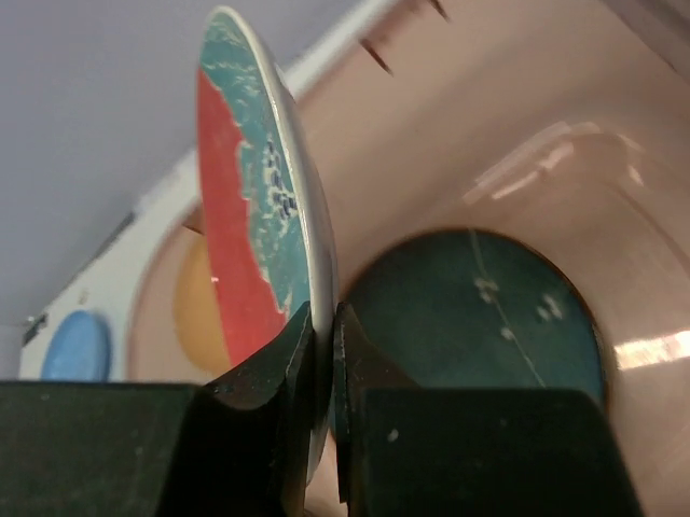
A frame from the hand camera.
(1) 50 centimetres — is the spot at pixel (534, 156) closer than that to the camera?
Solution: yes
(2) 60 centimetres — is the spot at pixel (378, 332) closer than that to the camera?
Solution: yes
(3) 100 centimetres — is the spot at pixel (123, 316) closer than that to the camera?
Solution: yes
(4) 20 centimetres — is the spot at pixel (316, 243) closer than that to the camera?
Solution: yes
